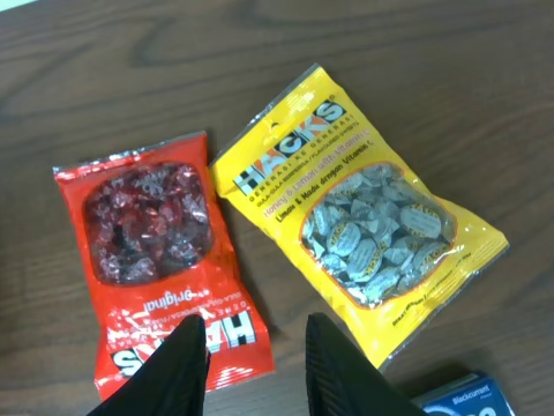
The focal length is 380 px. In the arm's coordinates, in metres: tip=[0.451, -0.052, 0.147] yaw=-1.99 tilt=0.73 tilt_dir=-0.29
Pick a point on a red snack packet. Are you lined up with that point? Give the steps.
Red snack packet: at (140, 194)
Spot straight below the gripper: (279, 330)
Error right in the picture ~ -0.090 m
Error up in the picture ~ 0.086 m
Picture right, in the arm's axes = (cos(yaw), sin(yaw)) = (cos(-1.99), sin(-1.99)) = (-0.407, -0.913)
Picture up, in the arm's axes = (-sin(yaw), cos(yaw)) = (0.913, -0.407)
Move = error right * picture right + error up * picture up = -0.090 * (-0.407, -0.913) + 0.086 * (0.913, -0.407) = (0.115, 0.047) m
Target = tip + move = (0.451, -0.052) + (0.115, 0.047) = (0.566, -0.005) m
Length of the move = sqrt(0.115**2 + 0.047**2) = 0.124 m
Lined up (within 0.02 m)? 0.124 >= 0.02, so no
